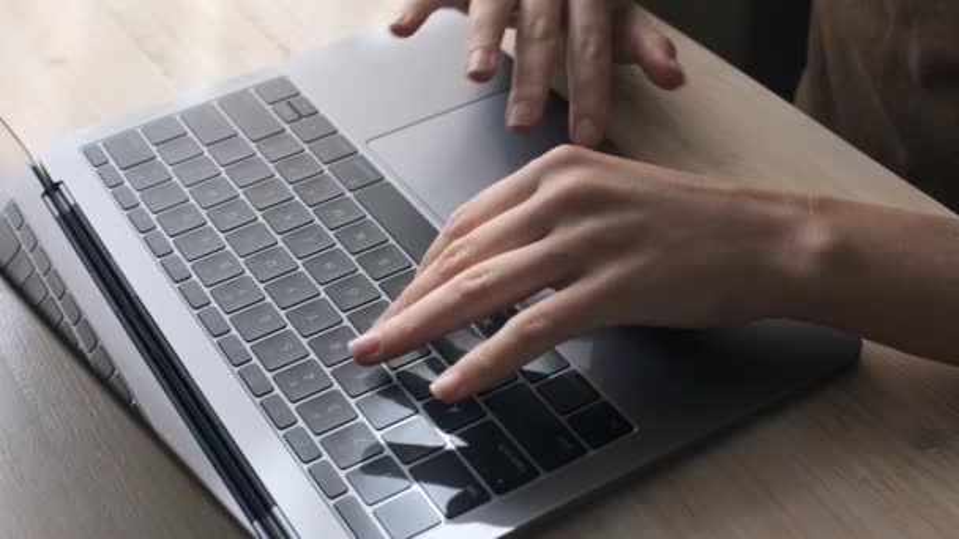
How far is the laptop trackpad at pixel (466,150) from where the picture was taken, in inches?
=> ~31.2 in
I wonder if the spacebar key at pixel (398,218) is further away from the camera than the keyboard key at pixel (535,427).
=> Yep
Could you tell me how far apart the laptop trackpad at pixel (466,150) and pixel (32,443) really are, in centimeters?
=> ~35.1 cm
